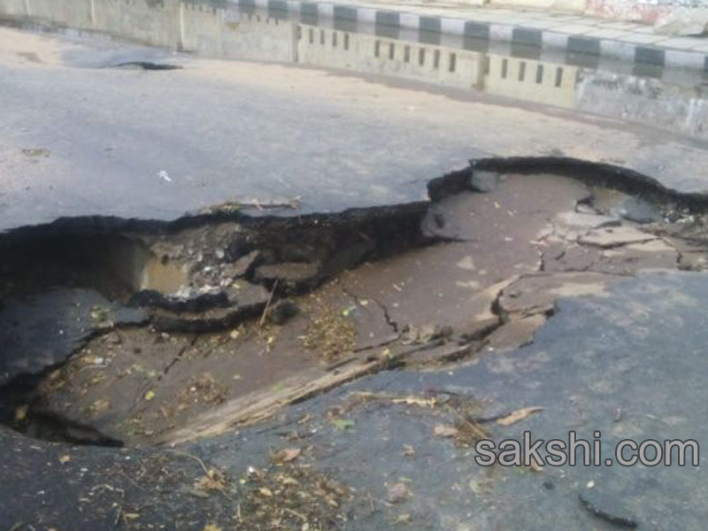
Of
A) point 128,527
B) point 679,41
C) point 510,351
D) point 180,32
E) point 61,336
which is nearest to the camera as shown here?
point 128,527

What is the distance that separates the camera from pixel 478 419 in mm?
2380

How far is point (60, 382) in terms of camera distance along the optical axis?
309 cm

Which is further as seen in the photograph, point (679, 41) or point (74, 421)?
point (679, 41)

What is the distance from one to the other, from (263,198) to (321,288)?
54 centimetres

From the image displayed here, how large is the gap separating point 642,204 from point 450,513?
115 inches

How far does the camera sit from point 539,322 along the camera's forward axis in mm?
2934

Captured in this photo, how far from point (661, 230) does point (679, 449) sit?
199 cm

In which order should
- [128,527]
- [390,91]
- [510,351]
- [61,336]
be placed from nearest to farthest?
[128,527] < [510,351] < [61,336] < [390,91]

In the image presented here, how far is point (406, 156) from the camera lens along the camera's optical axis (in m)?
4.48

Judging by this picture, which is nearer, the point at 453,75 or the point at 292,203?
the point at 292,203

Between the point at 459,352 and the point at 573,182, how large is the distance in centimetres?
213

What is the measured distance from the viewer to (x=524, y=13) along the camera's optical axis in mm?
10105

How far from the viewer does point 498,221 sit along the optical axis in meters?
4.10

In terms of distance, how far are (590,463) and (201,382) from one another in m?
1.62

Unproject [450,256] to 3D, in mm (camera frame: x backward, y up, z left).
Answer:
(-3811, 47, -485)

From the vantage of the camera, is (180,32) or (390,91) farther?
(180,32)

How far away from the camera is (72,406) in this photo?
119 inches

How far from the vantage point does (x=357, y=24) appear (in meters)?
10.6

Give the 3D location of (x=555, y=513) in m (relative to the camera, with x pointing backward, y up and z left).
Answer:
(-2.02, -0.66, -0.53)

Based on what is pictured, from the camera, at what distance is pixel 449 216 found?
4079 millimetres

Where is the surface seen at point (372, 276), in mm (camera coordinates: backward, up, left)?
(-3720, -54, -89)

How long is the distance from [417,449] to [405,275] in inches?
60.7
